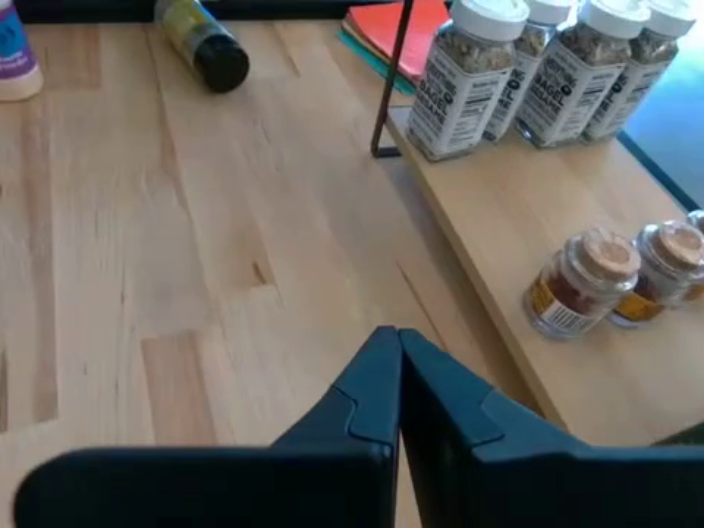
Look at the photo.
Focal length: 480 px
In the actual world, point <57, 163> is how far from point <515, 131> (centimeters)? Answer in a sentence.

The distance is about 35.5 cm.

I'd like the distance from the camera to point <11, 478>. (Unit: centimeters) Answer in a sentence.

Its depth is about 22.4 cm.

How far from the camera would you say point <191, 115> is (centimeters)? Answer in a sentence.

Point <191, 115> sits about 40.4 cm away.

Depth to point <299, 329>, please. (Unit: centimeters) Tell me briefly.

Roughly 29.9 cm from the viewpoint.

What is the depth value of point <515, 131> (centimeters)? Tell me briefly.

Somewhere near 38.7 cm.

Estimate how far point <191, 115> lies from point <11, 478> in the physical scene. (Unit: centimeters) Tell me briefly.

29.3 cm or so.

